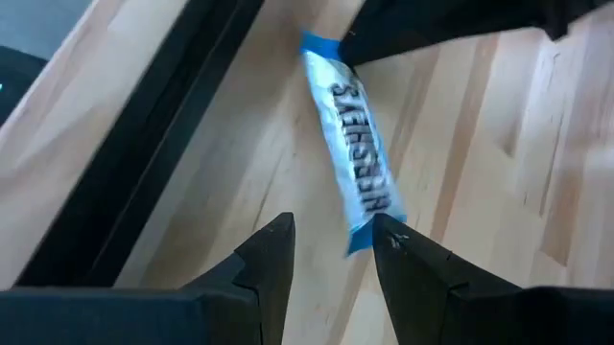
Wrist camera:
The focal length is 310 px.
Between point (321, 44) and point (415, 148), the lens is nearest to point (321, 44).
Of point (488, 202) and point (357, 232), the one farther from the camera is point (488, 202).
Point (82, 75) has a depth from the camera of 9.5 cm.
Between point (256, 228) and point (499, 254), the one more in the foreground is point (256, 228).
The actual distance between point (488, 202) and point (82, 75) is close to 20.8 cm.
